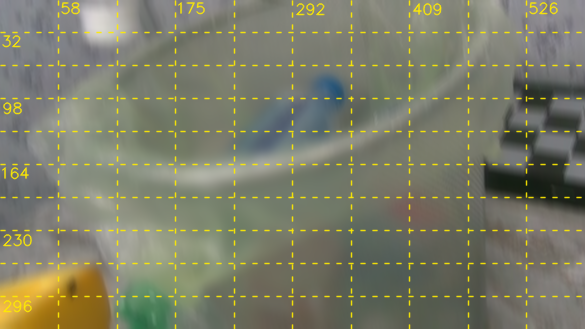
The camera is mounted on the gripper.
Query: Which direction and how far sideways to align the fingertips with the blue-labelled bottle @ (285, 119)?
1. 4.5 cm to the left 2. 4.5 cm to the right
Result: 1
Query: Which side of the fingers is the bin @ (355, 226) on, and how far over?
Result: 0.5 cm to the right
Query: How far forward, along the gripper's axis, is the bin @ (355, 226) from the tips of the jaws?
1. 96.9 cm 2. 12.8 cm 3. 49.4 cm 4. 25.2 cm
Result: 2
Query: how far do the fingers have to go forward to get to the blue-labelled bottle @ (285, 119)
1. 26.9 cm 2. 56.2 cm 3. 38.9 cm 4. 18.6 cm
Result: 1
